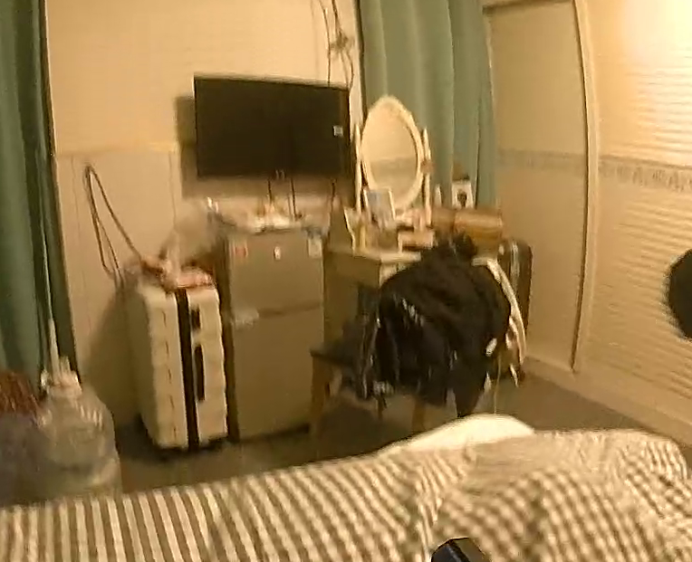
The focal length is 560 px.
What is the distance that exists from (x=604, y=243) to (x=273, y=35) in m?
1.79

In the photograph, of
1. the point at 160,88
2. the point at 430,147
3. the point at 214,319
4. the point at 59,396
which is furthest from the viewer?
the point at 430,147

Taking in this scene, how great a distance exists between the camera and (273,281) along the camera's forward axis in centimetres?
206.3

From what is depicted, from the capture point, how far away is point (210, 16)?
2185 mm

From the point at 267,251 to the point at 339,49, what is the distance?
3.825ft

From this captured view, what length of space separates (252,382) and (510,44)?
7.557 feet

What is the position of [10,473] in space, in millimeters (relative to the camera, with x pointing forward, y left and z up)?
(1468, 1060, -602)

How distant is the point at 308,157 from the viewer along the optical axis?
96.66 inches

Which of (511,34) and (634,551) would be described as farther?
(511,34)

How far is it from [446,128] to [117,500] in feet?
8.65

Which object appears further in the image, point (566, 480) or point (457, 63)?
point (457, 63)

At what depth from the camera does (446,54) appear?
2.79 m

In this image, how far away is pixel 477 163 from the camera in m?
3.01

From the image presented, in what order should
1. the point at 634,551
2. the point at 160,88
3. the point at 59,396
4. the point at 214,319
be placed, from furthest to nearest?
the point at 160,88
the point at 214,319
the point at 59,396
the point at 634,551

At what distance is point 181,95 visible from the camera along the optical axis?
7.091 ft

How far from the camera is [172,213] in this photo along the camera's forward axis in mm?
2190

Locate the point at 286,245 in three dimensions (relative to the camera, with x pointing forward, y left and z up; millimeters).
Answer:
(2089, 219, 132)

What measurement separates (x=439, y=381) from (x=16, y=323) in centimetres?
166.7

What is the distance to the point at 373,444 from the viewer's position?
6.553 ft

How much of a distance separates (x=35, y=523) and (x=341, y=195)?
222.5 cm

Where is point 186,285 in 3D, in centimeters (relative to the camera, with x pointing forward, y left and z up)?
(186.6, 54.6, -1.1)

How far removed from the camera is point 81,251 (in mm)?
2028

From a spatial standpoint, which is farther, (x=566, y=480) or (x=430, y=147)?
(x=430, y=147)
